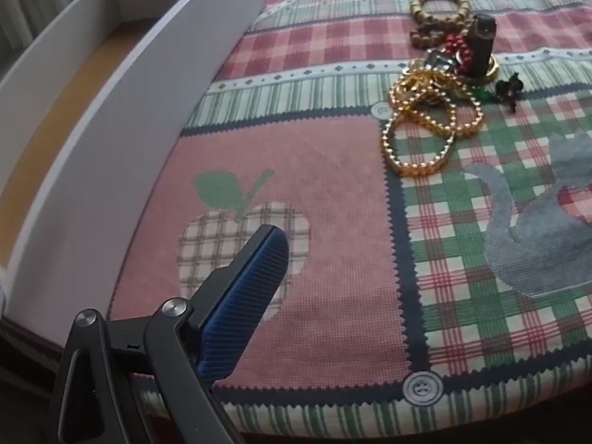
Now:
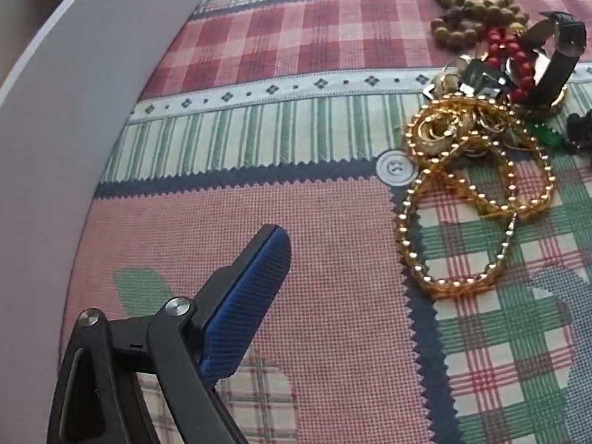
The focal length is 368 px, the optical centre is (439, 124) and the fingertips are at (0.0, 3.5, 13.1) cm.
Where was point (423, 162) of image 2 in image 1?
[398, 104]
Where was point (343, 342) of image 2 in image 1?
[344, 200]
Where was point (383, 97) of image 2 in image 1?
[377, 75]
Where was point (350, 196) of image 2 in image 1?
[354, 124]
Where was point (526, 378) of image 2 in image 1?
[457, 223]
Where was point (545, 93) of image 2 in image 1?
[478, 67]
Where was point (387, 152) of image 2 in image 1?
[378, 102]
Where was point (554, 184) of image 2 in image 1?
[482, 118]
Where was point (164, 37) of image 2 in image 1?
[227, 46]
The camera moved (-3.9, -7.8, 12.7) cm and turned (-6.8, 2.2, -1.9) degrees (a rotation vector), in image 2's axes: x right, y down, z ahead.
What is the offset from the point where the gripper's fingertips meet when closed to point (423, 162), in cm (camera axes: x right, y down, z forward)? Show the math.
Match in image 1: (398, 104)
Lens distortion: small
With the camera's turn undone = (398, 104) rotated by (6.8, -2.2, 1.9) degrees = (384, 58)
Parallax in y = 58 − 162 = -104 px
Pixels from centre = 58 − 124 = -66 px
Depth = (focal length × move down − pixels from centre × move ahead) ÷ parallax = (368 × (-7.8) − (-66) × 12.7) ÷ (-104) = (-2870.4 − (-838.2)) ÷ (-104) = -2032.2 ÷ (-104) = 19.5 cm
Right of the camera = (x − centre x) × depth ÷ focal length = (423 − 439) × 19.5 ÷ 368 = -0.8 cm
Down from the camera = (y − centre y) × depth ÷ focal length = (162 − 124) × 19.5 ÷ 368 = 2.0 cm
From the fingertips = (right, down, depth) − fingertips = (-0.8, 2.0, 19.5) − (0.0, 3.5, 13.1) = (-0.8, -1.5, 6.4) cm
Is that point where the fingertips would close? no
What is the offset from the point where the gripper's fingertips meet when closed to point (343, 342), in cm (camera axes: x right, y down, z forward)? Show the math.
Match in image 1: (344, 200)
Lens distortion: too large to triangulate
Depth ≈ 14.3 cm
Right of the camera ≈ -4.4 cm
Down from the camera ≈ 10.0 cm
From the fingertips = (right, down, depth) − fingertips = (-4.4, 10.0, 14.3) − (0.0, 3.5, 13.1) = (-4.4, 6.5, 1.2) cm
Is that point where the fingertips would close? no
